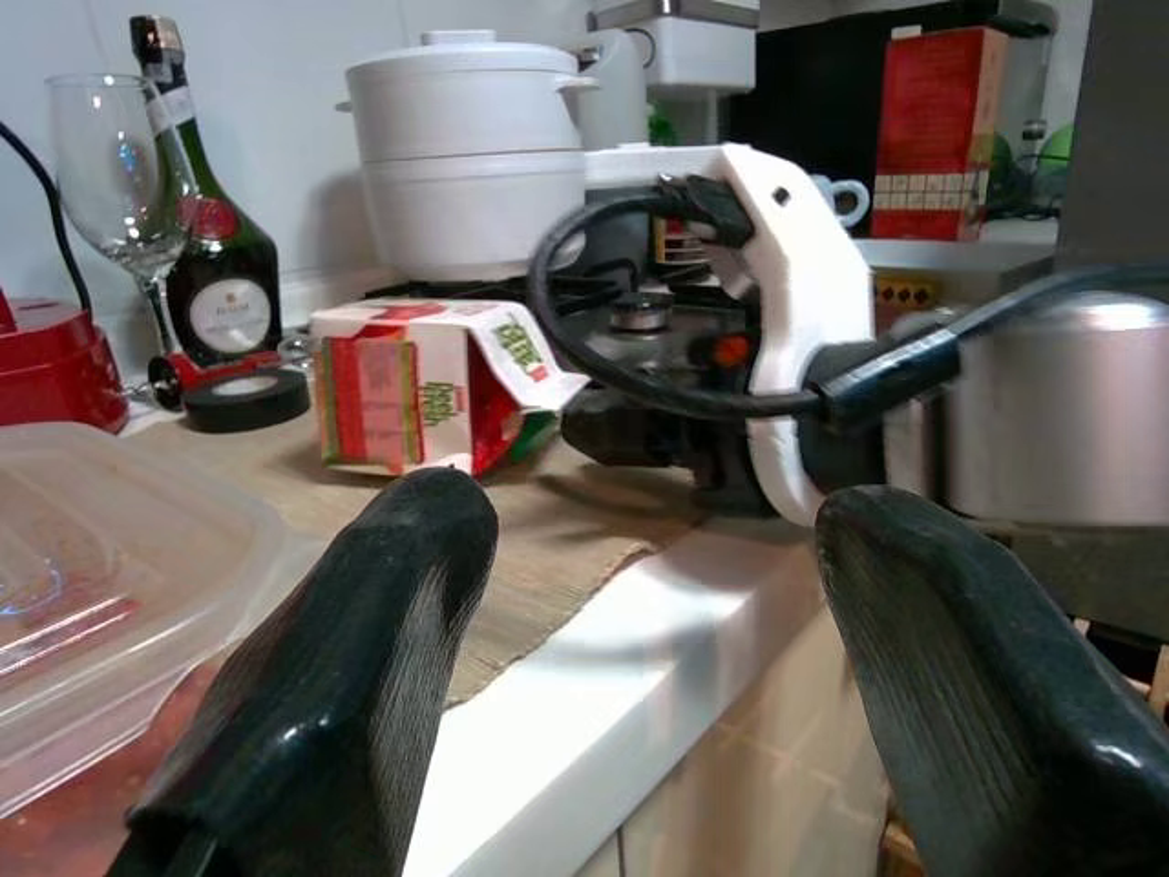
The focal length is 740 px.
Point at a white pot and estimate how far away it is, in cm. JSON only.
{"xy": [464, 218], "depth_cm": 57.0}
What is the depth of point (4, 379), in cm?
37.1
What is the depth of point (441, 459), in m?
0.314
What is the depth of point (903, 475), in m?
0.207
